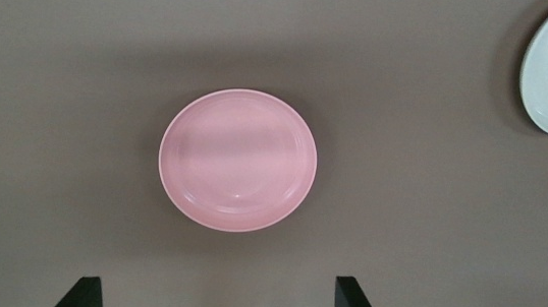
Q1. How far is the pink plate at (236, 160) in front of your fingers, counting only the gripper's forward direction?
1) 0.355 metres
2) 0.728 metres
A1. 1

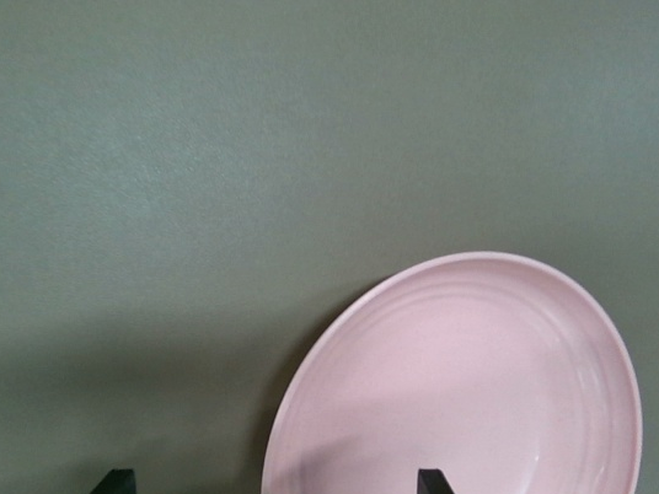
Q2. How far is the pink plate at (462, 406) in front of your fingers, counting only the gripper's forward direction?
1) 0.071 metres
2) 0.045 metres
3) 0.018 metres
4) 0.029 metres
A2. 1

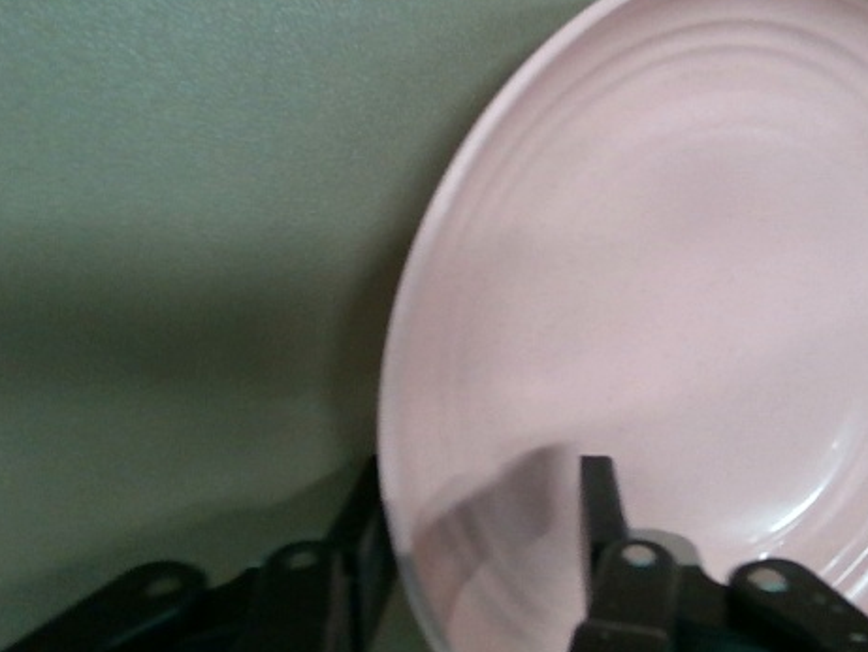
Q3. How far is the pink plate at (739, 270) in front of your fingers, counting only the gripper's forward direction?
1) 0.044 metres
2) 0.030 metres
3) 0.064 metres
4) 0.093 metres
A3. 2

